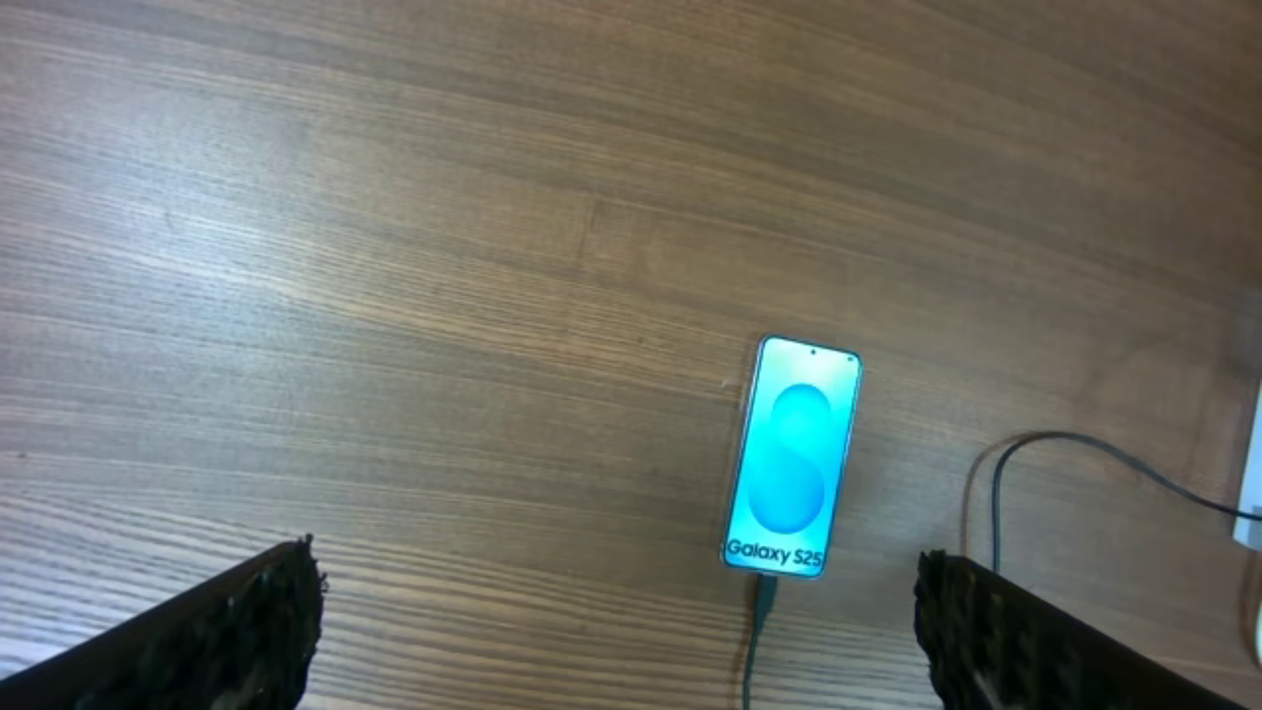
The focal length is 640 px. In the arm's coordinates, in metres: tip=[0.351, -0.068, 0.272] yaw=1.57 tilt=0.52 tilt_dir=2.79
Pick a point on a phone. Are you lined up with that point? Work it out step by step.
Phone: pixel (803, 387)
Spot straight below the gripper: (535, 430)
Error right in the picture ≈ 0.166 m
Error up in the picture ≈ 0.026 m
Picture right, in the arm's axes = (cos(yaw), sin(yaw)) = (cos(1.57), sin(1.57)) = (0.001, 1.000)
Picture up, in the arm's axes = (-sin(yaw), cos(yaw)) = (-1.000, 0.001)
Move = error right * picture right + error up * picture up = 0.166 * (0.001, 1.000) + 0.026 * (-1.000, 0.001) = (-0.026, 0.166) m
Goal = tip + move = (0.351, -0.068) + (-0.026, 0.166) = (0.325, 0.098) m
Distance to move = sqrt((-0.026)^2 + 0.166^2) = 0.168 m
Lined up (within 0.02 m)? 0.168 >= 0.02, so no
